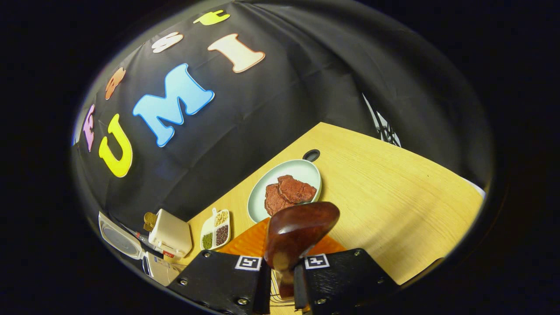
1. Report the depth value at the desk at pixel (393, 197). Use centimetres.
17.2 cm
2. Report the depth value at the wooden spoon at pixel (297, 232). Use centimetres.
5.2 cm
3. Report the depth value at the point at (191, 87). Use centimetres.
42.4 cm
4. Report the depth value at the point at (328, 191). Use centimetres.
26.7 cm
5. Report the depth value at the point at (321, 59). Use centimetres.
45.7 cm
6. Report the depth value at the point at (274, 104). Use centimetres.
53.7 cm
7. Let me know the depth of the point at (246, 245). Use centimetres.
8.5 cm
